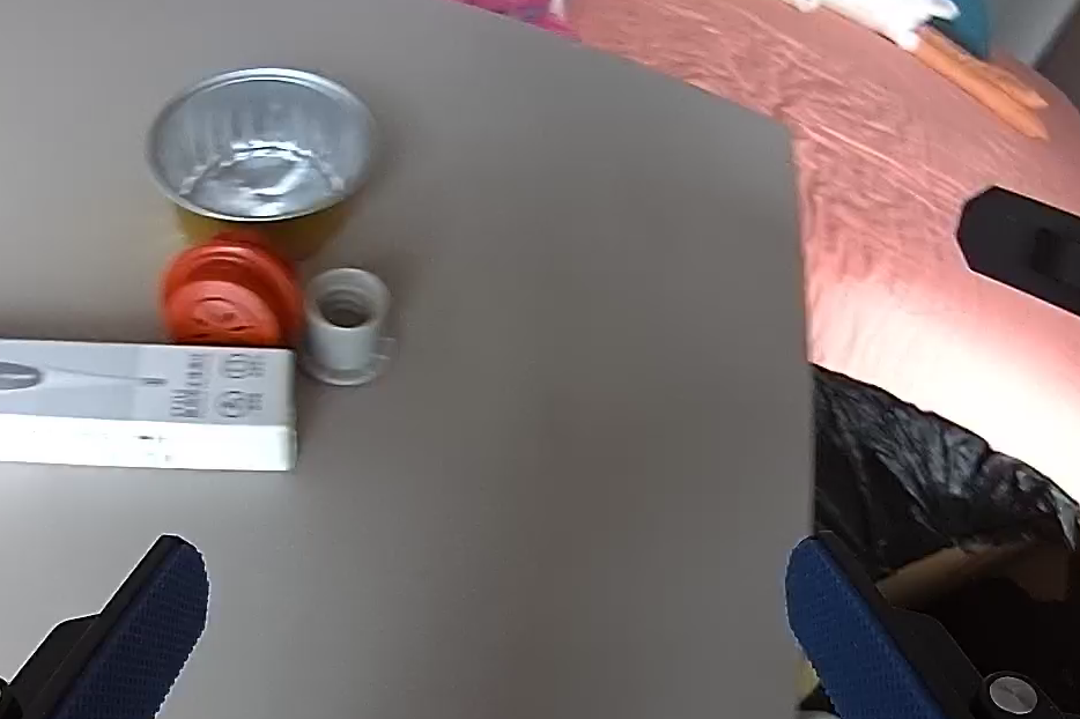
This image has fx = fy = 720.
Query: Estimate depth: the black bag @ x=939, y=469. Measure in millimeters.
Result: 414 mm
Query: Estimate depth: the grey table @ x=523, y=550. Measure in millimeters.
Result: 209 mm
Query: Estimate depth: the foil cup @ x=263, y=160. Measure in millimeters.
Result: 267 mm
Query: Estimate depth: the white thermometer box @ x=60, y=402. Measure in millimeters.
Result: 169 mm
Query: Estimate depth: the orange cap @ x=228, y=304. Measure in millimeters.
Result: 191 mm
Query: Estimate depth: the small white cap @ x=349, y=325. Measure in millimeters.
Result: 223 mm
